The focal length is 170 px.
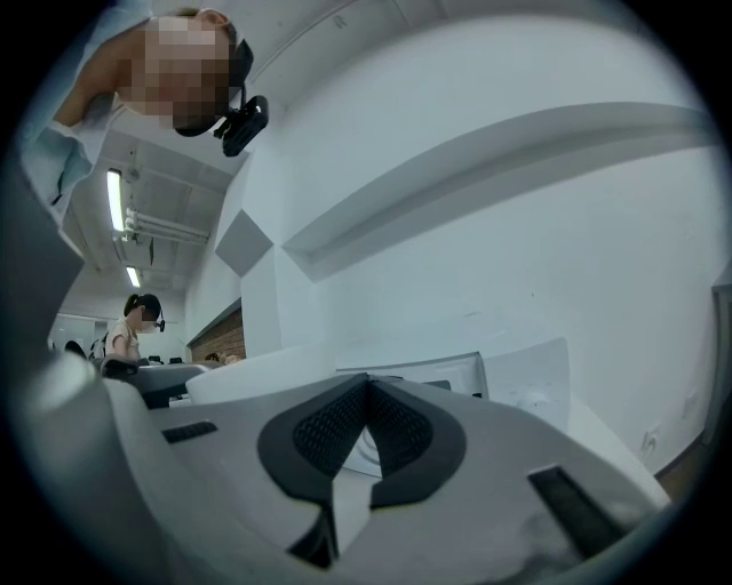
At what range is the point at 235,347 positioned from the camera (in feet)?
4.358

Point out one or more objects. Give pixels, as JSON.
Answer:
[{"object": "bowl", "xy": [247, 373]}]

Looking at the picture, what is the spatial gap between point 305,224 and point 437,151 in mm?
494

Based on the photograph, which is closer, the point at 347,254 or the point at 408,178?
the point at 408,178

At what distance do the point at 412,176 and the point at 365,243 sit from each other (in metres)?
0.288

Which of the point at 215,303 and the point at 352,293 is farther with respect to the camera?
the point at 215,303

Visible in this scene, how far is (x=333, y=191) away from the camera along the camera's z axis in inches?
21.24

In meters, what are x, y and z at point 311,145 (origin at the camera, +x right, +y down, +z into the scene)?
(-0.271, -0.706, 0.672)

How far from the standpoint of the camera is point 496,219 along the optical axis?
0.411m

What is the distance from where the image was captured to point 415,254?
53.6 cm

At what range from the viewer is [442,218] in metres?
0.499

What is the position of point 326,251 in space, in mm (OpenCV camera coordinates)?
(-182, -172, 748)

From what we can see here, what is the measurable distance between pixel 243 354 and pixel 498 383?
166.5cm

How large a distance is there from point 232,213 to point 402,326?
0.867 meters

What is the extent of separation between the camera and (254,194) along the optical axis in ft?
2.030

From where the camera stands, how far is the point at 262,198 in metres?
0.650

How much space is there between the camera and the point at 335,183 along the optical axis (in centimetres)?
54.0

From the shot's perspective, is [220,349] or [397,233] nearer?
[397,233]
